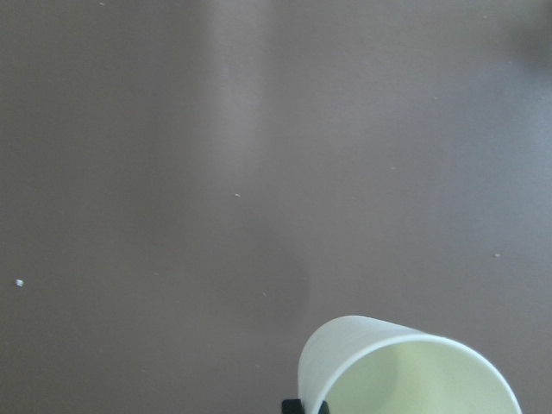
> What's the z-distance of the point at (110, 32) from the camera?
approximately 26.8 cm
> Judging from the image, how far is the point at (297, 335) from the point at (185, 242)?
approximately 9.5 cm
> As seen in the photo, which lies farther from the camera: the point at (472, 318) or the point at (86, 250)?
the point at (472, 318)
> Measure how far the point at (21, 304) and the point at (152, 116) are from each other.
approximately 13.8 cm
